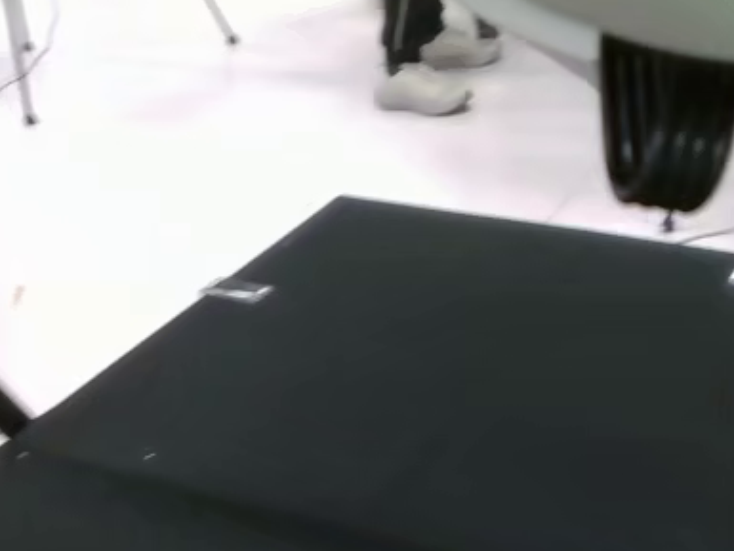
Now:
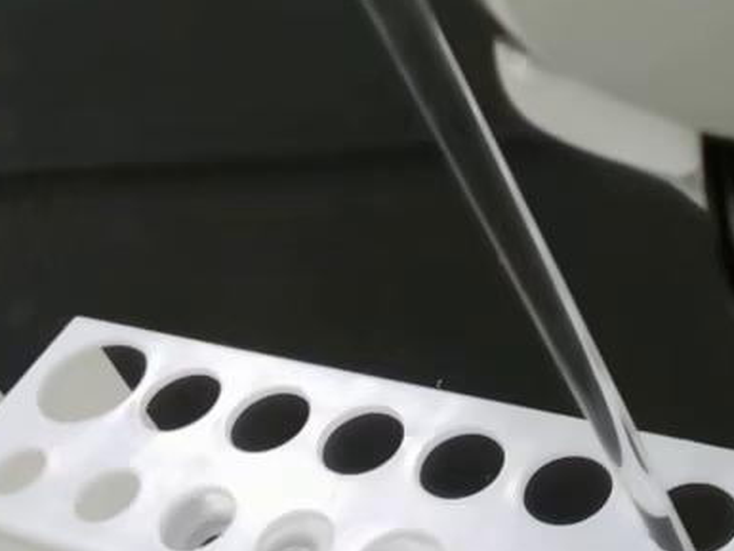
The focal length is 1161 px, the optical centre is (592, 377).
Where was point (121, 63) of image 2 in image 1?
[653, 475]
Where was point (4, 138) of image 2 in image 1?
[535, 528]
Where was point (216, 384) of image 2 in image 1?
out of view
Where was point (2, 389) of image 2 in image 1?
out of view
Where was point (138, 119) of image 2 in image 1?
out of view
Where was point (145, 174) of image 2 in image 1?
out of view
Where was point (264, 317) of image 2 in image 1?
out of view
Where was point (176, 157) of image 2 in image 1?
out of view
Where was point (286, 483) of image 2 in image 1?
out of view
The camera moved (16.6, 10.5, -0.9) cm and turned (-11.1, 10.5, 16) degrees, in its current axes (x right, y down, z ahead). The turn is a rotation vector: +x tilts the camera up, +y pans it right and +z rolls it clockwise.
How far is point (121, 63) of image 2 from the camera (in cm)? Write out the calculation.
Match in image 1: (653, 475)
Lens distortion: small
Without the rotation = (653, 475) rotated by (11.1, -10.5, -16) degrees = (435, 261)
Shift in x = 435 - 121 = 314 px
Pixels from centre = 435 - 592 = -157 px
Depth = (focal length * move right - pixels from centre * move ahead) / shift = (1161 * 16.6 - (-157) * (-0.9)) / 314 = (19272.6 - 141.3) / 314 = 19131.3 / 314 = 60.9 cm
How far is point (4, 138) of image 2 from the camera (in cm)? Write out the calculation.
Match in image 1: (535, 528)
Lens distortion: too large to triangulate
Depth: about 58.9 cm
